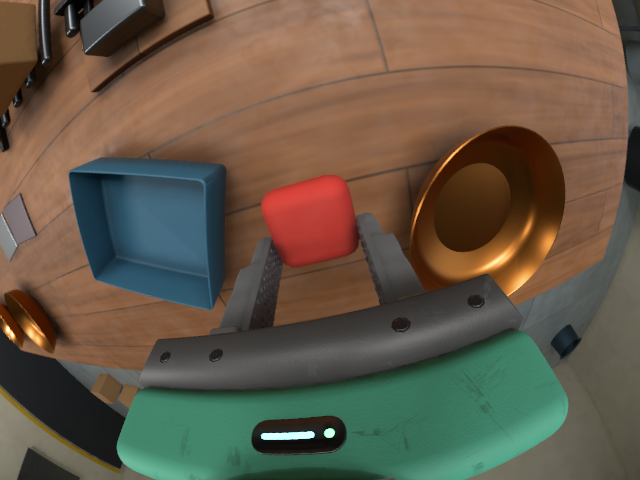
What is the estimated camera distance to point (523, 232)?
0.31m

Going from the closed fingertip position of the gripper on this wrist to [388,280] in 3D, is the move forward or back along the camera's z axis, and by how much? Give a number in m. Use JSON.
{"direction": "back", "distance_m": 0.062}

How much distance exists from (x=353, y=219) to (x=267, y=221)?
47 mm

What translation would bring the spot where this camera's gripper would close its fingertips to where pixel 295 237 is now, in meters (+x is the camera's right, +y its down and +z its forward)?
(-0.012, -0.001, -0.016)

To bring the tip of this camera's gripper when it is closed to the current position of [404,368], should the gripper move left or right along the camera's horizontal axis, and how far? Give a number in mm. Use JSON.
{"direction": "right", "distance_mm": 19}

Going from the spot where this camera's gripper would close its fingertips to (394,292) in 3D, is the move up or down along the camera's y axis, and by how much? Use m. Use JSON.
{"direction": "down", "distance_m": 0.018}

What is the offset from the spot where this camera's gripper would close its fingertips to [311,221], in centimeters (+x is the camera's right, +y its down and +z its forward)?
(-0.3, -0.9, -2.1)

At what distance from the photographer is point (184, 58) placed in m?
0.21

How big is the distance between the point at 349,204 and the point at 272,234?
0.149 feet

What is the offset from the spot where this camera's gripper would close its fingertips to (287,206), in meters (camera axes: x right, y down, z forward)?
(-0.015, -0.017, -0.025)

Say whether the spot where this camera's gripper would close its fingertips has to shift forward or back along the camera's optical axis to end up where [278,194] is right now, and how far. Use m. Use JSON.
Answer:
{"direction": "back", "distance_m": 0.024}

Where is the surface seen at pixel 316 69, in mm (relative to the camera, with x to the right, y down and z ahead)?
(-4, -188, 235)

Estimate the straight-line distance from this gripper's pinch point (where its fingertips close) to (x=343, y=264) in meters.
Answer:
0.21

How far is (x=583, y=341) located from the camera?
2.32 meters

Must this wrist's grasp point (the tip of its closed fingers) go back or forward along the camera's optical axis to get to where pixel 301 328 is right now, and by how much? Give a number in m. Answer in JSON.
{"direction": "back", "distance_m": 0.088}

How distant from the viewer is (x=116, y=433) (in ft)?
9.68

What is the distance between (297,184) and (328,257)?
0.147ft

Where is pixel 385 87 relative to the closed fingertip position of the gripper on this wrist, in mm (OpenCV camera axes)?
(76, -174, 93)

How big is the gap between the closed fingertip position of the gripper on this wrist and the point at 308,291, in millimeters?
246

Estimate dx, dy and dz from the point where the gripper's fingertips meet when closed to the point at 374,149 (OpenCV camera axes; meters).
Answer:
(0.066, -0.107, 0.130)
